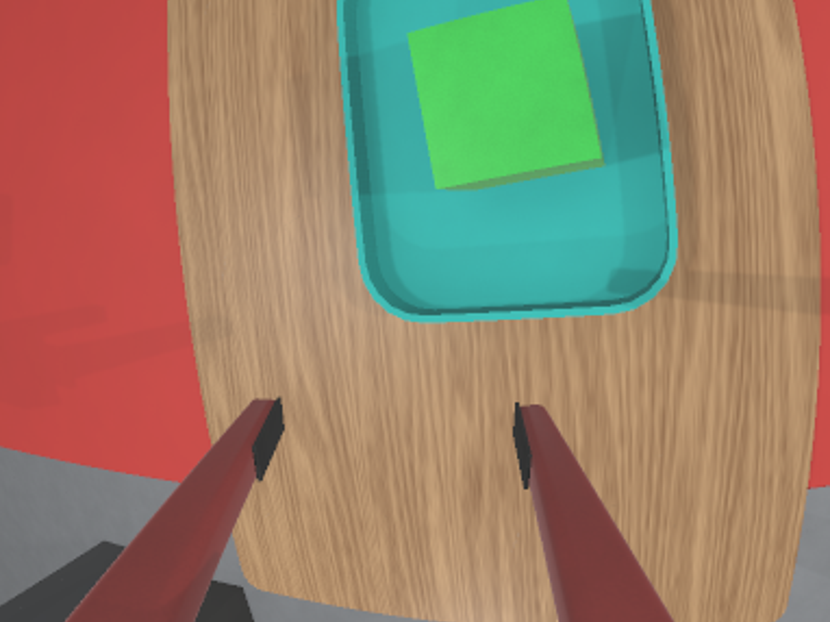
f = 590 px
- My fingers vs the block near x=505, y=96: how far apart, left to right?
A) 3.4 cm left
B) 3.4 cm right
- B)
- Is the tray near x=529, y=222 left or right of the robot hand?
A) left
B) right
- B)
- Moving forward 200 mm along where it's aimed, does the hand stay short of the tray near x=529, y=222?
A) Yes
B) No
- B)
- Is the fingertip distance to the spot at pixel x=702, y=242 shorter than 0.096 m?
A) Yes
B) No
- B)
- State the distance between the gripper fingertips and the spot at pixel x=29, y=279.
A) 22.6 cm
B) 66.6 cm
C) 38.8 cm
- C)
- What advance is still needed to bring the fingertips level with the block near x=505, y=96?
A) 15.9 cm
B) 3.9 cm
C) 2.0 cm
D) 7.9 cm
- D)
